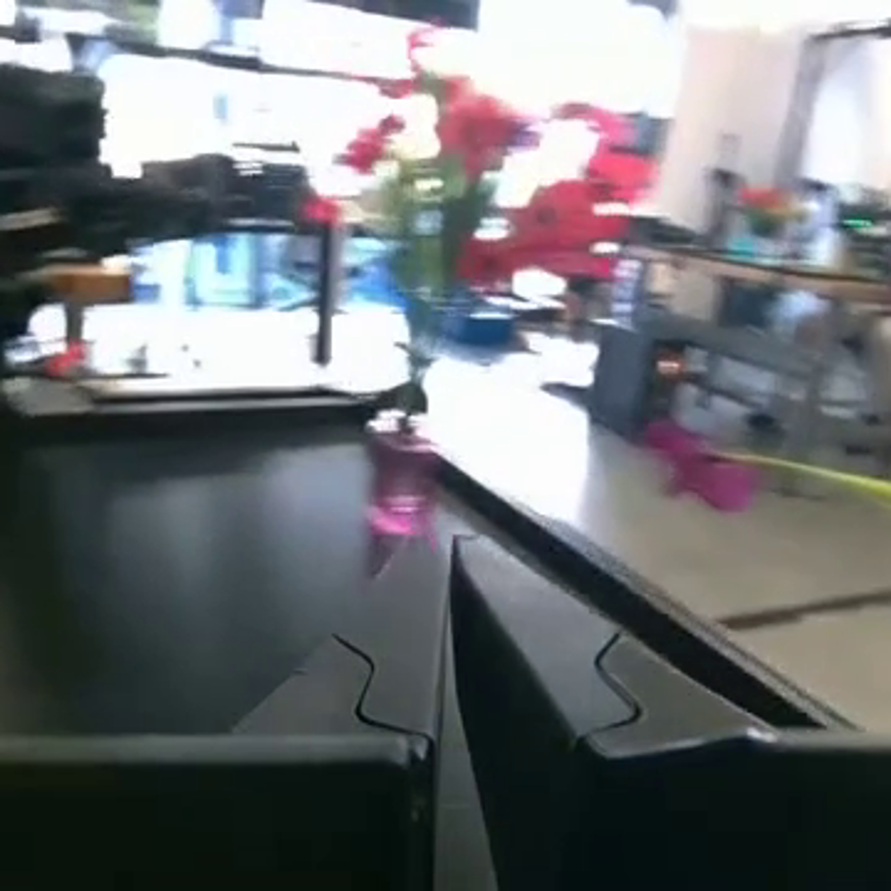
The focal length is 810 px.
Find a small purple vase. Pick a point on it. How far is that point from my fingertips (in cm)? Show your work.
Where the fingertips would meet: pixel (463, 574), depth ≈ 10.9 cm
Small purple vase: pixel (404, 461), depth ≈ 56.1 cm
Forward = object depth − fingertip depth = 56.1 − 10.9 = 45.2 cm
Right of the fingertips ≈ 0.3 cm
Down from the fingertips ≈ -0.2 cm
Distance = √(forward² + right² + down²) = √(45.2² + 0.3² + (-0.2)²) = 45.2 cm
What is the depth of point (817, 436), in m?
3.166
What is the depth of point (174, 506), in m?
0.589
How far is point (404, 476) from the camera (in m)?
0.564
